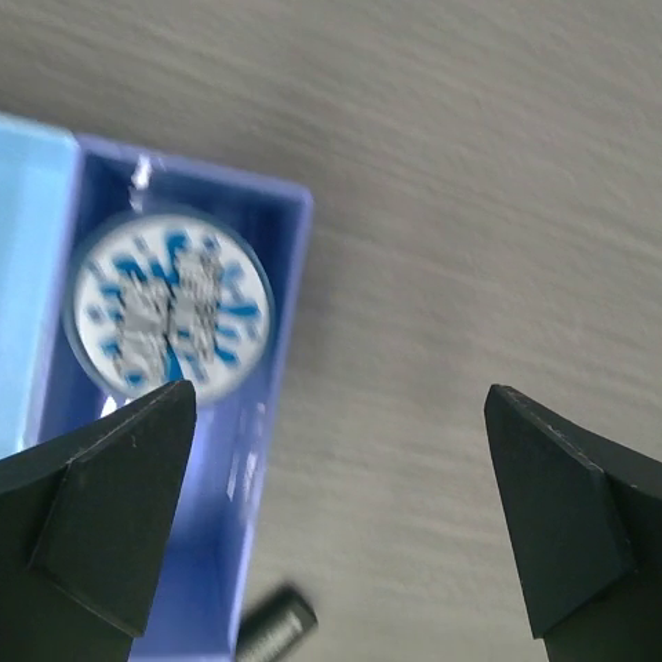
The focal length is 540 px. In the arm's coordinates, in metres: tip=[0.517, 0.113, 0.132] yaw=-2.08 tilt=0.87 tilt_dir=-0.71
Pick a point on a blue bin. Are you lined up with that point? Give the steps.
Blue bin: pixel (4, 192)
Where the gripper would land if lowered straight down: (288, 361)
Gap right in the image: about -0.118 m
Gap up in the image: about 0.072 m
Image right, in the arm's axes = (cos(yaw), sin(yaw)) = (cos(-2.08), sin(-2.08)) = (-0.487, -0.873)
Image up, in the arm's axes = (-sin(yaw), cos(yaw)) = (0.873, -0.487)
Move = gap right * image right + gap up * image up = -0.118 * (-0.487, -0.873) + 0.072 * (0.873, -0.487) = (0.120, 0.068) m
New position = tip + move = (0.517, 0.113) + (0.120, 0.068) = (0.637, 0.181) m
Length of the move = sqrt(0.120^2 + 0.068^2) = 0.138 m
Lined up (within 0.02 m)? 0.138 >= 0.02, so no
